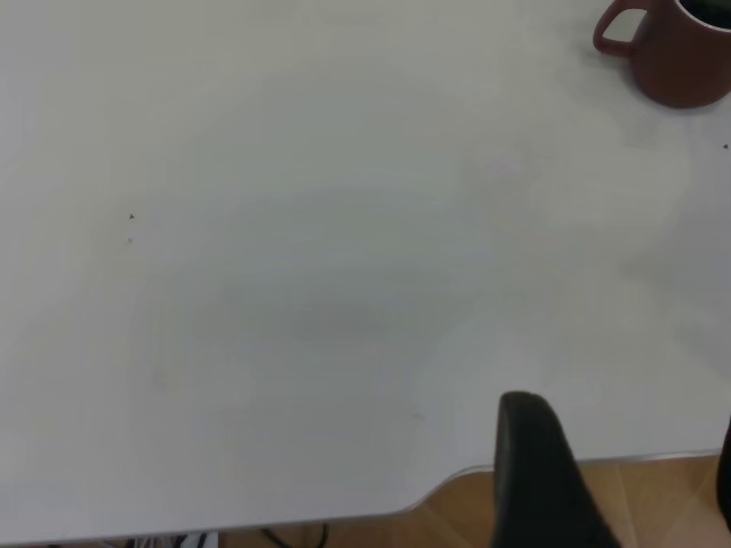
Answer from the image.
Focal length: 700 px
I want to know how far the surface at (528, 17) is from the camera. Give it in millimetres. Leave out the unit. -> 627
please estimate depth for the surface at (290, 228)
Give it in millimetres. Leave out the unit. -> 535
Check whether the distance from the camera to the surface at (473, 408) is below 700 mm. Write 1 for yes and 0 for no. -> 1
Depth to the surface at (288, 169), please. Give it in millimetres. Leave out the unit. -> 558
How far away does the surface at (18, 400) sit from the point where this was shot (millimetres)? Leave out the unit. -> 478
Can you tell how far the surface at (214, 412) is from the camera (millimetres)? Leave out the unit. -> 476
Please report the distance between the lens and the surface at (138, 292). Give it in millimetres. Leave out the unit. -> 512
